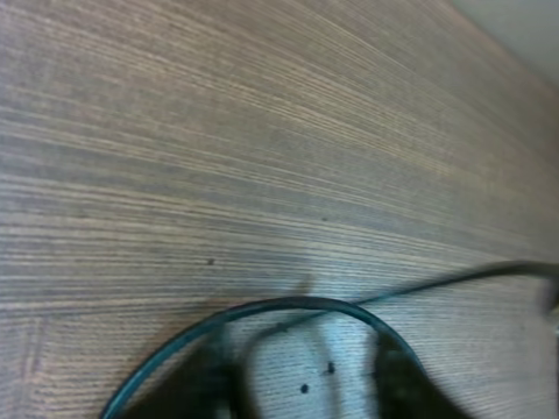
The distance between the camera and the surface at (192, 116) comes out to 7.1 in.
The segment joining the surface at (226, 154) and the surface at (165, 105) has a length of 1.4 in.
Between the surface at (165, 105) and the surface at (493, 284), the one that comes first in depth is the surface at (165, 105).
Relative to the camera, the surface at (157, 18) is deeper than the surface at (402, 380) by 4.6 in.
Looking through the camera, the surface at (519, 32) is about 15.0 in away.
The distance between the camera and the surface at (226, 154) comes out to 7.4 in.
